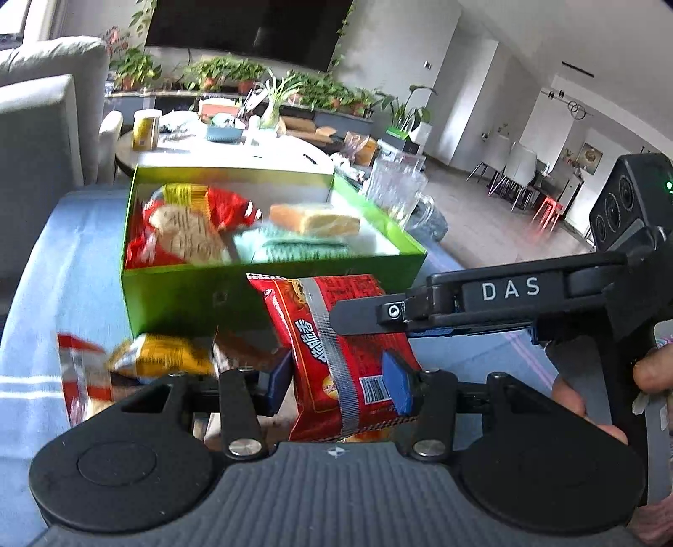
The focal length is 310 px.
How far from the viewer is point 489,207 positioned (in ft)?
11.01

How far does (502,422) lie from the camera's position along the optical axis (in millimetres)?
62

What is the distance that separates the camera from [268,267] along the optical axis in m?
0.22

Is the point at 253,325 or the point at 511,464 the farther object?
the point at 253,325

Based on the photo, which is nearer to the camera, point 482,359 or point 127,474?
point 127,474

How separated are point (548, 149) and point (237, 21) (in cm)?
494.4

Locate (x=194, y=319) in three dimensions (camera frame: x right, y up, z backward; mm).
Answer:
(-106, -28, -220)

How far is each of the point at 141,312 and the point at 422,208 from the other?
0.38 metres

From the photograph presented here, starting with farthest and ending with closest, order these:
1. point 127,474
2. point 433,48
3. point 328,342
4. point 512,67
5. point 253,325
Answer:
1. point 512,67
2. point 433,48
3. point 253,325
4. point 328,342
5. point 127,474

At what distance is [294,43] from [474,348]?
2.70 metres

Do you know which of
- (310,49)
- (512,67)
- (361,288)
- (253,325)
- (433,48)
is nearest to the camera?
(361,288)

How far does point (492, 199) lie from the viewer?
377.3 cm

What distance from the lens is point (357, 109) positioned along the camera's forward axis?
8.393ft

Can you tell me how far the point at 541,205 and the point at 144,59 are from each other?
5.09m

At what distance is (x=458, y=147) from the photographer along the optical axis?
388.6 centimetres

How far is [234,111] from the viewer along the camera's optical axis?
1.10 meters

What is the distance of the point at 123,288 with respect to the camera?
17.3 cm

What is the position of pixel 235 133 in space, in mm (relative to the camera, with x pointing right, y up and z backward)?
(-343, 512, -960)

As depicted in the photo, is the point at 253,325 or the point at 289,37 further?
the point at 289,37

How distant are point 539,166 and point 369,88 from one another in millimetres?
2908

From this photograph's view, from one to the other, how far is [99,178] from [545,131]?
5841 millimetres

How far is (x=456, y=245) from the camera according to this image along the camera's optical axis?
2066 millimetres

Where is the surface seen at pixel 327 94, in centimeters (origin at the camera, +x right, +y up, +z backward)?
(-6.6, 158.8, -233.0)
